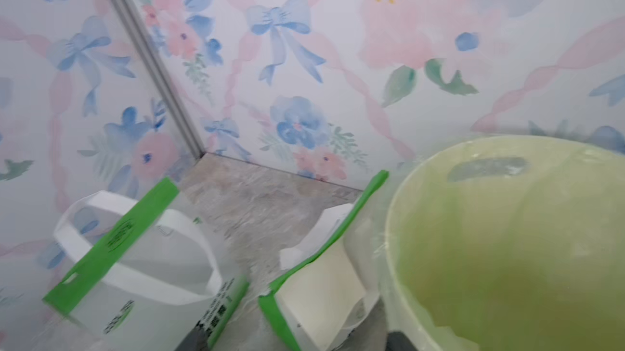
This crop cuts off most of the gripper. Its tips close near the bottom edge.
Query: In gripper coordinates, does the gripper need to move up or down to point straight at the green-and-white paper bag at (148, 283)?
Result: You'd move down.
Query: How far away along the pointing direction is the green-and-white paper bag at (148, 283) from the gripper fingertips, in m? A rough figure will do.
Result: About 0.25m, forward only.
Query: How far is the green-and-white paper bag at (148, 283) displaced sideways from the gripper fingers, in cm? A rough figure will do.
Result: From here, 21cm left.
